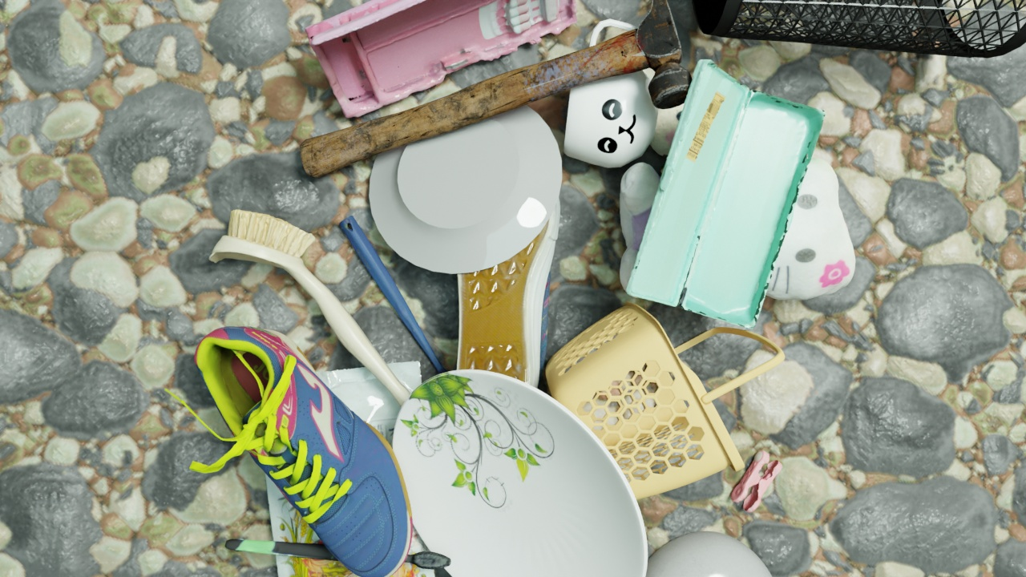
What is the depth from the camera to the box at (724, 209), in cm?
58.8
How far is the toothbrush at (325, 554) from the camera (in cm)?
61.1
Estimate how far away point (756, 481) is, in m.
0.678
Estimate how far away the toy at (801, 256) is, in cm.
65.6
